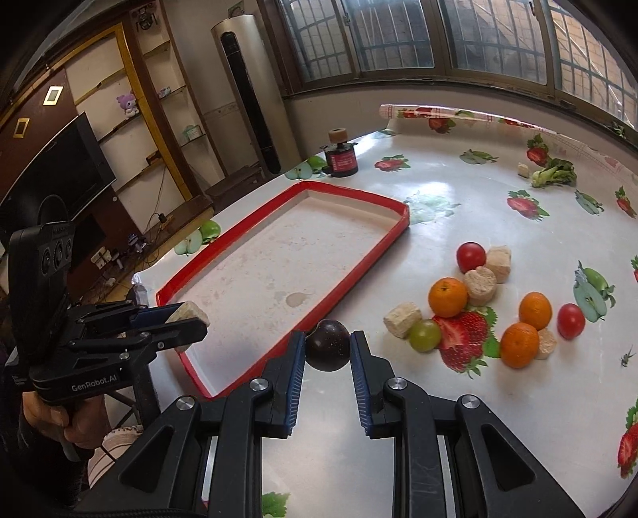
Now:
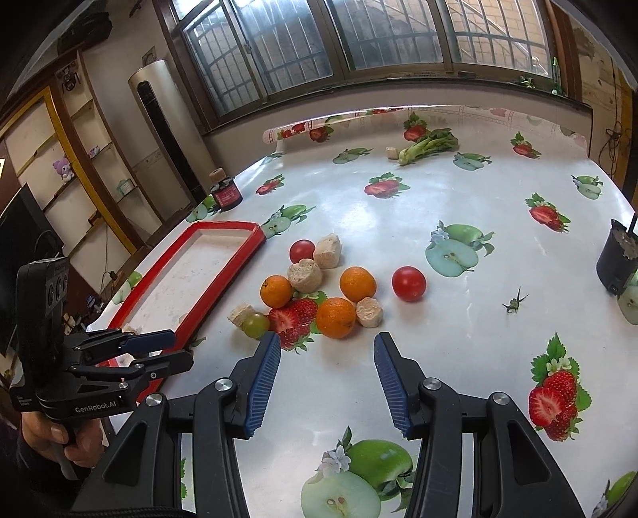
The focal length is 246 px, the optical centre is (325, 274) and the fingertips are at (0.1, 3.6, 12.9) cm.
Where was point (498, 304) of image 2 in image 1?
[617, 356]
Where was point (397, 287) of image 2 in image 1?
[564, 323]
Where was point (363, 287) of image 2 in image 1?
[545, 317]
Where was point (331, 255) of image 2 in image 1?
[508, 270]
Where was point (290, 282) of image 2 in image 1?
[470, 291]
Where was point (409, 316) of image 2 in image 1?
[566, 354]
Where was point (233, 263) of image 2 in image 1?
[381, 246]
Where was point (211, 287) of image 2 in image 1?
[355, 271]
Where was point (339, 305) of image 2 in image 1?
[532, 333]
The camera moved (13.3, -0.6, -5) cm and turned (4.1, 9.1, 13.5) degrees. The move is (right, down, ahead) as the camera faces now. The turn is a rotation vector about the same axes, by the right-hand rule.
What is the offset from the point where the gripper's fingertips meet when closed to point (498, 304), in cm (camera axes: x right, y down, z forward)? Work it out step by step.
Same point in image 1: (617, 356)
Lens distortion: too large to triangulate
Depth ≈ 18.8 cm
Right of the camera ≈ 16.3 cm
Down from the camera ≈ 2.8 cm
From the fingertips = (right, down, depth) - fingertips = (16.3, 2.8, 18.8) - (0.1, 3.6, 12.9) = (16.2, -0.8, 5.9) cm
Between the fingers? no
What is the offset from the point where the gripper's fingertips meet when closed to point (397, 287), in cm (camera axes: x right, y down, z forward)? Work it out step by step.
Same point in image 1: (564, 323)
Lens distortion: too large to triangulate
Depth ≈ 21.5 cm
Right of the camera ≈ 6.6 cm
Down from the camera ≈ 1.2 cm
From the fingertips = (right, down, depth) - fingertips = (6.6, 1.2, 21.5) - (0.1, 3.6, 12.9) = (6.5, -2.4, 8.6) cm
Between the fingers? no
